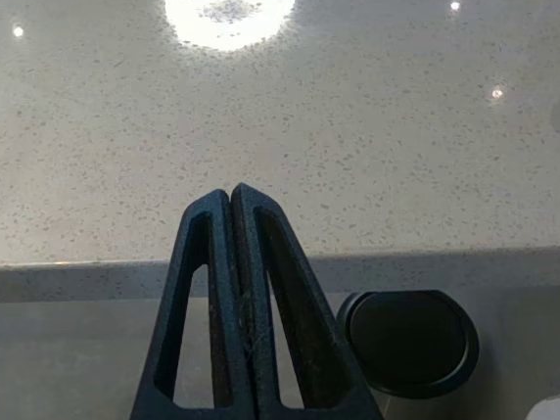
Question: Estimate the depth separation of the spot at 162,11 relative to the spot at 11,163.
(A) 13.4 cm
(B) 21.0 cm
Answer: (A)

Question: Estimate the depth separation of the spot at 69,60 relative to the spot at 19,234.
(A) 51.8 cm
(B) 12.7 cm
(C) 25.6 cm
Answer: (B)

Question: depth from camera for the spot at 451,115
(A) 88.9 cm
(B) 45.4 cm
Answer: (B)

Question: Can you tell if the spot at 476,93 is more than 110 cm away from the camera?
(A) Yes
(B) No
Answer: (B)

Question: What's the camera depth reading for the spot at 402,93?
(A) 94.5 cm
(B) 23.5 cm
(C) 47.1 cm
(D) 11.7 cm
Answer: (C)

Question: Estimate, in the real 3D scene, the distance from the spot at 476,93 to the spot at 19,234.
(A) 20.0 cm
(B) 53.7 cm
(C) 88.0 cm
(D) 32.7 cm
Answer: (D)

